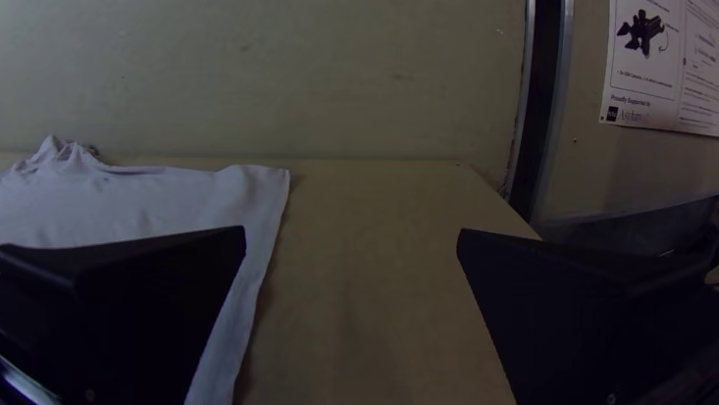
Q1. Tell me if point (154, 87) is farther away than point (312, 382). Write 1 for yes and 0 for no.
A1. 1

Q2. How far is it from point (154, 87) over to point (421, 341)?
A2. Around 56.8 centimetres

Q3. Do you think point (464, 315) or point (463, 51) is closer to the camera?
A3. Point (464, 315)

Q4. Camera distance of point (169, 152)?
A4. Around 54.7 centimetres

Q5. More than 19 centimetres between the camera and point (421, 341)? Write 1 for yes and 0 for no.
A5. 1

